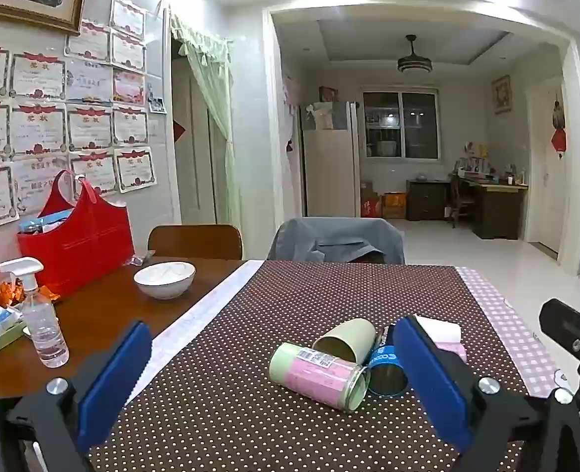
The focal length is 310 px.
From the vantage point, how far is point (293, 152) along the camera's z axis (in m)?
3.302

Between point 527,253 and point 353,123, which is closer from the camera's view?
point 527,253

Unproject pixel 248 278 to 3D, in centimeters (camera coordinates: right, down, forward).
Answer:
(-11.8, 12.1, 86.2)

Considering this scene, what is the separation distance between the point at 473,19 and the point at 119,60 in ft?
9.453

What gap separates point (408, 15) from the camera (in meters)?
2.102

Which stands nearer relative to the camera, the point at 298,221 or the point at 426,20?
the point at 298,221

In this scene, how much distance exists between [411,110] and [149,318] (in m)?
5.117

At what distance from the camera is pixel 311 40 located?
129.81 inches

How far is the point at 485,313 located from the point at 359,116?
15.612 feet

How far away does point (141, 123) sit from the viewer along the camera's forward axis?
1.361 meters

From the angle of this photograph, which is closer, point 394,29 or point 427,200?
point 394,29

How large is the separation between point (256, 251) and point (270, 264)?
5.815ft

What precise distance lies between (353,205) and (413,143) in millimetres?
1820

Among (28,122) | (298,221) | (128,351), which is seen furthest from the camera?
(298,221)

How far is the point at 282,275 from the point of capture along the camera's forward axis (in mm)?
881

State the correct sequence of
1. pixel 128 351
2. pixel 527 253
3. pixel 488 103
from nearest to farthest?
1. pixel 128 351
2. pixel 527 253
3. pixel 488 103

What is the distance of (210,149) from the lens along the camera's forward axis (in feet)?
8.112

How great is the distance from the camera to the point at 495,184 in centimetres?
323.6

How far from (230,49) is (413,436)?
2865 mm

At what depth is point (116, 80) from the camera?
1.128m

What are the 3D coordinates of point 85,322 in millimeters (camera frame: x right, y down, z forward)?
(-488, 210, 597)

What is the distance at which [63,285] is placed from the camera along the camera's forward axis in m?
0.737

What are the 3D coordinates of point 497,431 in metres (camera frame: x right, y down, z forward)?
(0.051, 0.047, 0.049)
